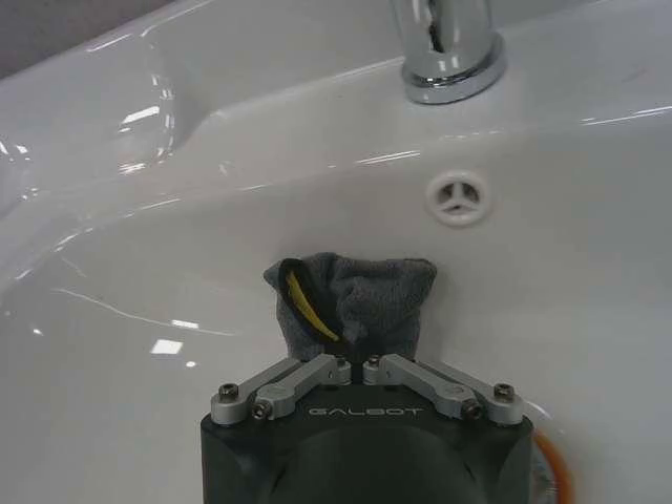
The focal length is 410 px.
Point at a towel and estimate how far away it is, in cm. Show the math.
Location: (353, 309)
Opposite edges: (278, 306), (419, 309)
Apparent size = sqrt((419 - 278)^2 + (309 - 306)^2) = 141 px
True size: about 7.5 cm
Depth = focal length * true size / apparent size = 410 * 7.5 / 141 = 21.8 cm
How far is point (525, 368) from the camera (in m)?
0.209
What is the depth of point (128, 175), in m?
0.285
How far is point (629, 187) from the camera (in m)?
0.157
